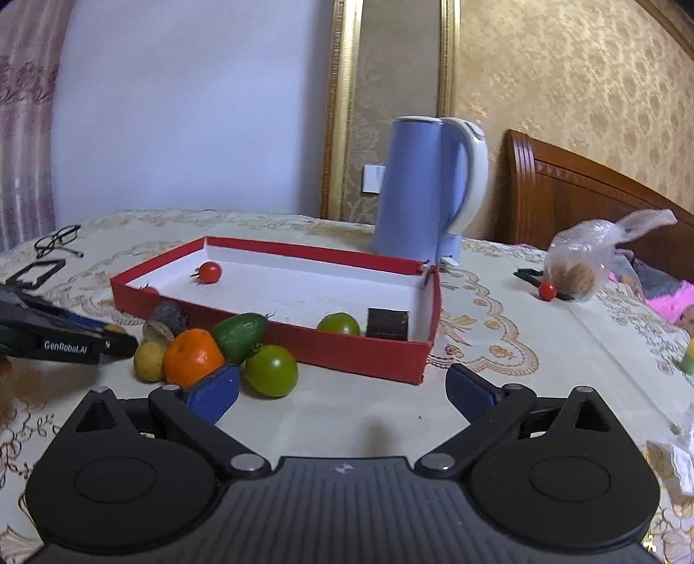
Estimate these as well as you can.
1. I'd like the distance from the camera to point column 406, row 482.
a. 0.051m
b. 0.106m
a
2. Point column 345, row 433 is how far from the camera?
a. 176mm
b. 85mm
a
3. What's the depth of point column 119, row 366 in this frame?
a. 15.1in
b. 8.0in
b
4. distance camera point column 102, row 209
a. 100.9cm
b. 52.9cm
a
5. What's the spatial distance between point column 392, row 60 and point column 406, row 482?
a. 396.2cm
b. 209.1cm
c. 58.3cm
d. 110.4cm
d
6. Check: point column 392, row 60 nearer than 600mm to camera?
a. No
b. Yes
a
